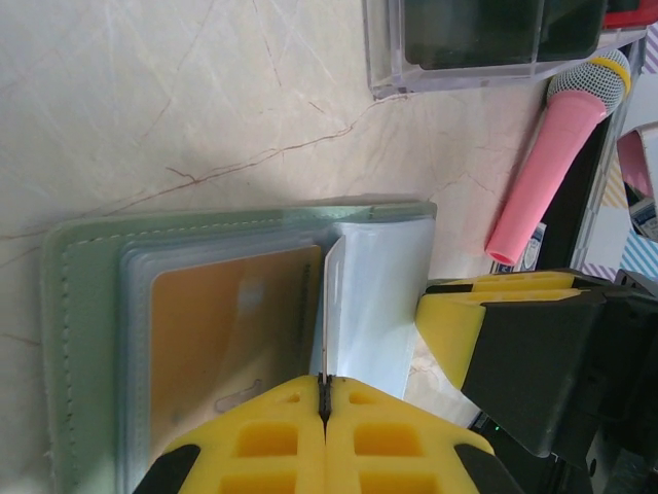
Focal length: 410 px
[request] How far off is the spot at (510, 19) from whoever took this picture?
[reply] 0.114 meters
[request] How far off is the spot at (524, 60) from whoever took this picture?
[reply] 0.118 meters
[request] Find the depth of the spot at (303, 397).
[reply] 0.079 meters
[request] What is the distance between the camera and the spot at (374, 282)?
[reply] 0.150 meters
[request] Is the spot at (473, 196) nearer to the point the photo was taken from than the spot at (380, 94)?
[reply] no
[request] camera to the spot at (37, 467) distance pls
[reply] 0.079 meters
